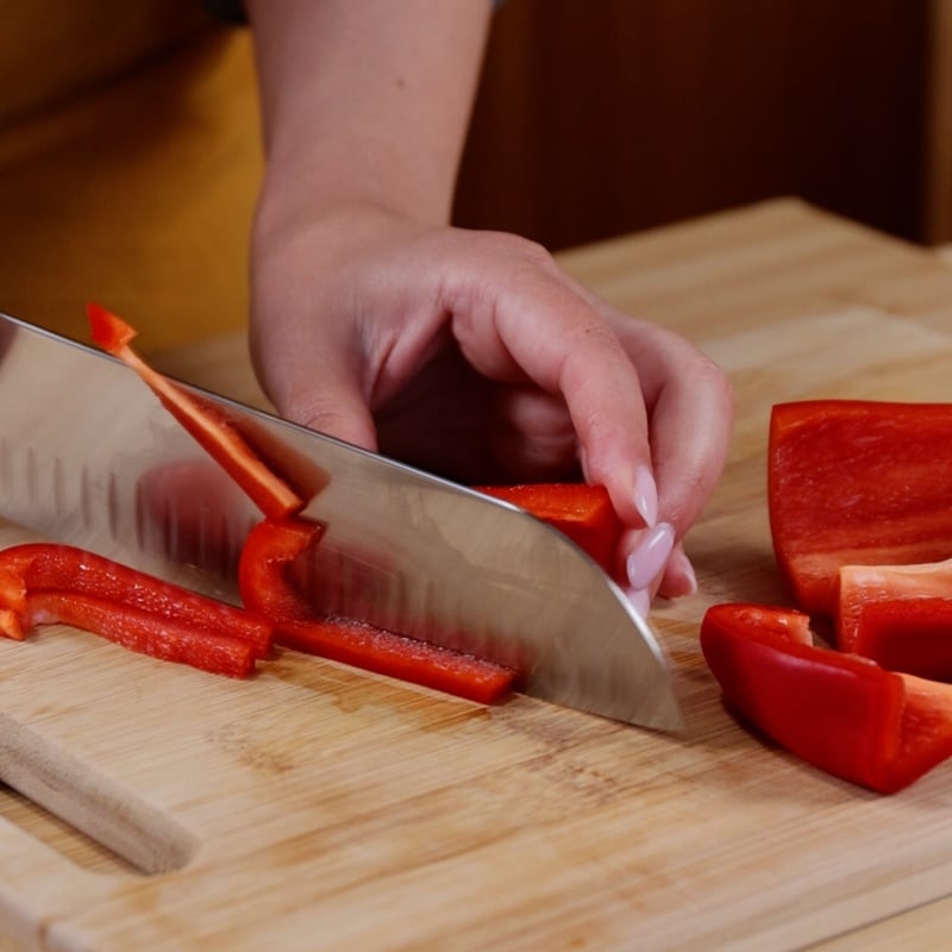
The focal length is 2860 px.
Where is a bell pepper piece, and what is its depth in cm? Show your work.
Pixel: (345, 631)
Endpoints: (240, 559), (490, 702)
Size in the image = sqrt((490 - 240)**2 + (702 - 559)**2) = 288 px
Actual size ~ 6.0 cm
Depth = focal length * actual size / size in the image = 2860 * 6.0 / 288 = 59.6 cm
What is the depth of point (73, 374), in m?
0.62
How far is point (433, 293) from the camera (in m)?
0.64
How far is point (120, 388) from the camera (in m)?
0.62
